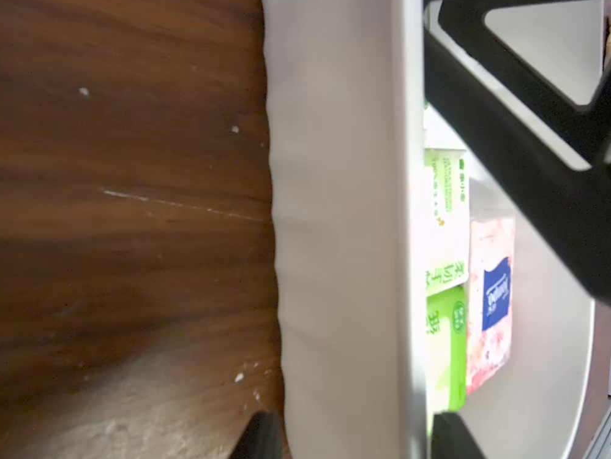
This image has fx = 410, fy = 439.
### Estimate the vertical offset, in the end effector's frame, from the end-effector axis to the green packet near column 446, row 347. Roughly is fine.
0.04 meters down.

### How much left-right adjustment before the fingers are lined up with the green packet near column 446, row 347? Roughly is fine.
0.03 meters right.

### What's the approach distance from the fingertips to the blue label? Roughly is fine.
0.09 meters.

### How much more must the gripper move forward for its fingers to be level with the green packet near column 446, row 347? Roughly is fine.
0.06 meters.

